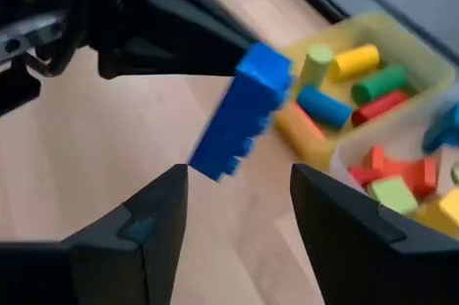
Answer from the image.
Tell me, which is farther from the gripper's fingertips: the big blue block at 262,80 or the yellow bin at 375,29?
the yellow bin
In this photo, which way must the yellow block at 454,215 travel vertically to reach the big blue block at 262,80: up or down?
up
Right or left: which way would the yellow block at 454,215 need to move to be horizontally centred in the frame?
left
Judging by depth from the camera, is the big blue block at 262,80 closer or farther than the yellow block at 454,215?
closer
